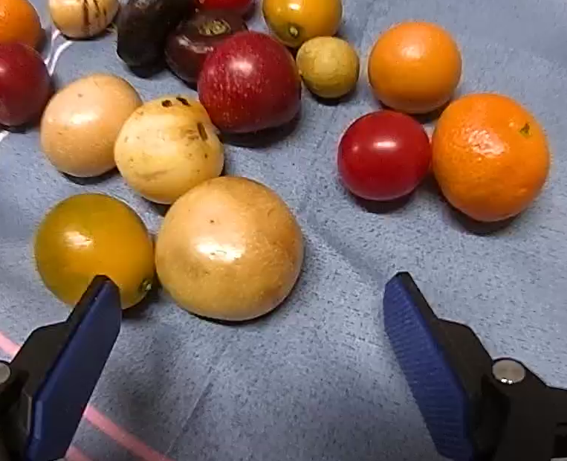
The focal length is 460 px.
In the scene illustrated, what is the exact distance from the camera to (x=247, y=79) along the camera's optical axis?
0.154 m

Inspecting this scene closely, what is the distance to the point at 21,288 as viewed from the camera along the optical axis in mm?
141

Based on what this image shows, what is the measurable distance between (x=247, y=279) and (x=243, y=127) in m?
0.063

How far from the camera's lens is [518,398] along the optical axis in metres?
0.068

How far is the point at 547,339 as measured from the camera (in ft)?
0.442

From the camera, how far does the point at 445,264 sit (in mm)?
150

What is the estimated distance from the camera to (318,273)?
0.489ft

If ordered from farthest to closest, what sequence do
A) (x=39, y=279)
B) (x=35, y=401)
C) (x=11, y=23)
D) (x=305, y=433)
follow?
1. (x=11, y=23)
2. (x=39, y=279)
3. (x=305, y=433)
4. (x=35, y=401)

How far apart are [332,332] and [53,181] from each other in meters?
0.125

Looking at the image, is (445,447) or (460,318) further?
(460,318)

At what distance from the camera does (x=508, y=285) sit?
0.145 meters

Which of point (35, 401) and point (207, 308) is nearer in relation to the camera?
point (35, 401)

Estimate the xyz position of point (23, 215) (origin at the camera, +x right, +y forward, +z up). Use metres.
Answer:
(-0.104, 0.162, 0.003)

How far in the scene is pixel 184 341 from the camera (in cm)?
13.9

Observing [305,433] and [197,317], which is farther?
[197,317]

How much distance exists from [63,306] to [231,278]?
60 millimetres

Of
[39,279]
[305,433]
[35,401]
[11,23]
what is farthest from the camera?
[11,23]

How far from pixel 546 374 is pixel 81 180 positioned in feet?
0.615

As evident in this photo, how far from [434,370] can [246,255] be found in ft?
0.201

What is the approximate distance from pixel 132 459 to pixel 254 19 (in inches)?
7.99

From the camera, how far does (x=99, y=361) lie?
9.4 cm

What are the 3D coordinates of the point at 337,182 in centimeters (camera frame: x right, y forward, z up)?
(2.0, 16.6, 1.7)

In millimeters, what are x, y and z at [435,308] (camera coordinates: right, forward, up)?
(50, 144, -26)
